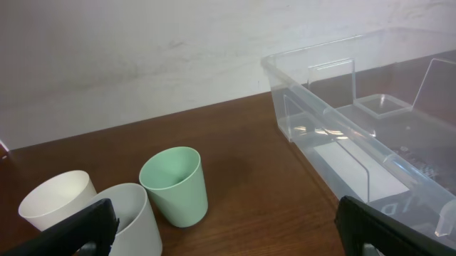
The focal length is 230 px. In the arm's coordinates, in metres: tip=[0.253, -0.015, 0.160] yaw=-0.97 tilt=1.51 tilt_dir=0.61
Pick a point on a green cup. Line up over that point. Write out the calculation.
Green cup: at (172, 178)
Spot straight below the gripper: below the image
Offset right in the image ≈ -0.105 m
Offset up in the image ≈ 0.183 m
Image right, in the arm's axes = (cos(yaw), sin(yaw)) = (cos(-0.97), sin(-0.97)) = (0.565, -0.825)
Image up, in the arm's axes = (-sin(yaw), cos(yaw)) = (0.825, 0.565)
Move = offset right * image right + offset up * image up = -0.105 * (0.565, -0.825) + 0.183 * (0.825, 0.565) = (0.092, 0.190) m
Target = tip + move = (0.253, -0.015) + (0.092, 0.190) = (0.345, 0.175) m
Length of the move = sqrt(0.092^2 + 0.190^2) = 0.211 m
Lined up to begin with (within 0.02 m)? 0.211 >= 0.02, so no
